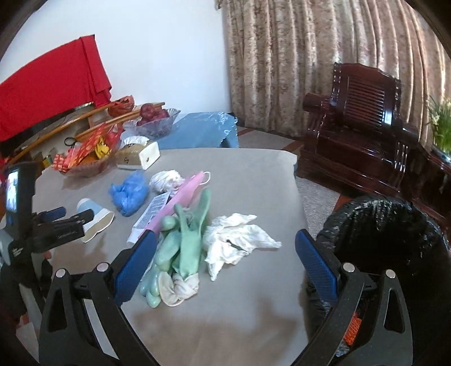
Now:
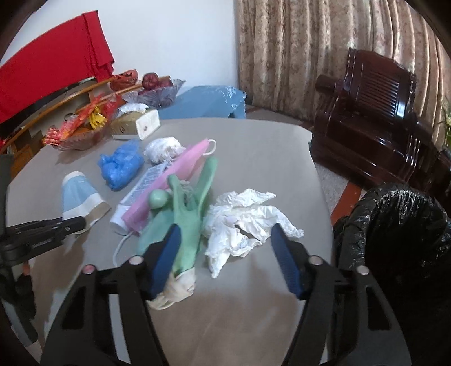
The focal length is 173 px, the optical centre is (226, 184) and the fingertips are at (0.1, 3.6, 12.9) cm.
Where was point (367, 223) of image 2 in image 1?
[336, 233]
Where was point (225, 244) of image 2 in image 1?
[219, 254]
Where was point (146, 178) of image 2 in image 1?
[153, 205]
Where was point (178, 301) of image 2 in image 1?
[187, 298]
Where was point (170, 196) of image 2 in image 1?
[177, 220]
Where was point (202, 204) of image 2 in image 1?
[202, 225]
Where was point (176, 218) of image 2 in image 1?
[183, 236]
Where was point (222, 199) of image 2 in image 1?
[216, 221]
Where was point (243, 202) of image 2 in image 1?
[232, 223]
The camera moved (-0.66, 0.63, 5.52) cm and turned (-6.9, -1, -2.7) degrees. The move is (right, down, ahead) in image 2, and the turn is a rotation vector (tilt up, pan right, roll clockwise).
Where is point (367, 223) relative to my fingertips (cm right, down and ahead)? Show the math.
Same point in image 1: (336, 233)
Lens distortion: too large to triangulate
Depth ≈ 13.5 cm
Right of the camera ≈ 15.0 cm
Down from the camera ≈ 4.2 cm
Offset = (right, down, depth) - fingertips = (15.0, 4.2, 13.5) - (0.1, 3.6, 12.9) = (14.9, 0.6, 0.6) cm
Between the fingers? no
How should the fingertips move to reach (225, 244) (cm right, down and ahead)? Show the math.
Same point in image 1: (219, 254)
Lens distortion: too large to triangulate
Depth ≈ 13.3 cm
Right of the camera ≈ -0.1 cm
Down from the camera ≈ 4.8 cm
Offset = (right, down, depth) - fingertips = (-0.1, 4.8, 13.3) - (0.1, 3.6, 12.9) = (-0.2, 1.2, 0.4) cm
Between the fingers? maybe
